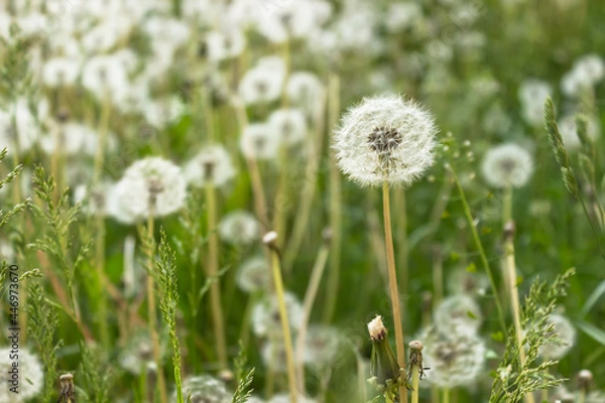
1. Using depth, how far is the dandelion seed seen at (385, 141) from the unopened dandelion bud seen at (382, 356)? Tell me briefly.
Straight line: 9.8 cm.
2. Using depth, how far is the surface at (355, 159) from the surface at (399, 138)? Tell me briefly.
Straight line: 2.3 cm.
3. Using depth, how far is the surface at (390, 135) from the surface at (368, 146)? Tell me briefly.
Straight line: 1.1 cm.
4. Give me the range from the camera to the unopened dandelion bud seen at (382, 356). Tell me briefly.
51.6 cm from the camera.
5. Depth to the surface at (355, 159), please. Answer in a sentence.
It's about 55.7 cm away.
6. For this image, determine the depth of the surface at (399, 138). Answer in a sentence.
The camera is 55.0 cm from the surface at (399, 138).
